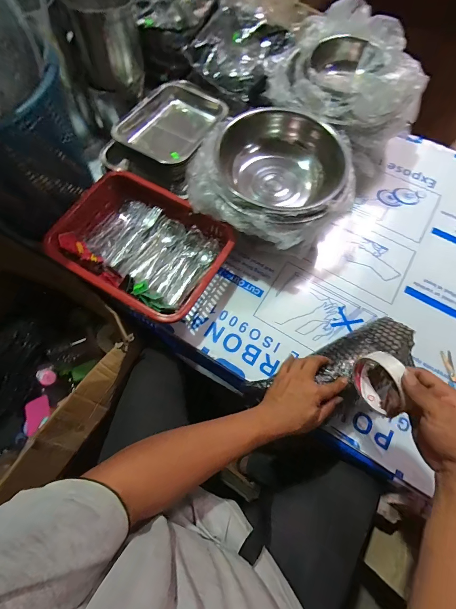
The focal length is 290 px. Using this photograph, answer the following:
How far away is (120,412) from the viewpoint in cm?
52.9

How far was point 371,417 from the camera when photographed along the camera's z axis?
0.54 meters

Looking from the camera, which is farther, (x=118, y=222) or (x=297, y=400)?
(x=118, y=222)

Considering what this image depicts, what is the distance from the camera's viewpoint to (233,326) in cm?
60.8

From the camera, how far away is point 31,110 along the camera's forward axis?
1.457ft

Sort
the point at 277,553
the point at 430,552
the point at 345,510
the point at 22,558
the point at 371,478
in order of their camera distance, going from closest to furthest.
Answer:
the point at 22,558
the point at 430,552
the point at 277,553
the point at 345,510
the point at 371,478

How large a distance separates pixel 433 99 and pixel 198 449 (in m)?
1.35

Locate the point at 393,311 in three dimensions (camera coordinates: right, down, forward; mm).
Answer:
(361, 14, 624)

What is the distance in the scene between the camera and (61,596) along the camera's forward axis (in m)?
0.20

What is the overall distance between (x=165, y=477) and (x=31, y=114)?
1.838 ft

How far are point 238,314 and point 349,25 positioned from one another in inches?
27.25

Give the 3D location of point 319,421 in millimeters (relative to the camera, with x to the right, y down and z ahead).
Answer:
(133, 169, 415)

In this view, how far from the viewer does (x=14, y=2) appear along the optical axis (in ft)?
1.27

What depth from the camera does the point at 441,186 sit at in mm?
720

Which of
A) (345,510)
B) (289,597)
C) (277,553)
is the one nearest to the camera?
(289,597)

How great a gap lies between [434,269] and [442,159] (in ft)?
1.06

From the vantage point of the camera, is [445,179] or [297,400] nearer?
[297,400]

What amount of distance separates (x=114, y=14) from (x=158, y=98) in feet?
0.54

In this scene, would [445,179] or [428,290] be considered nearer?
[428,290]

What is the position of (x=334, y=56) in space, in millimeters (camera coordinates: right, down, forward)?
(235, -546, 630)

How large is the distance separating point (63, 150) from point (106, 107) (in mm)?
261

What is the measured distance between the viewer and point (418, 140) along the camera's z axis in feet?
2.53

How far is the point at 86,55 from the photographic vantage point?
0.65 m
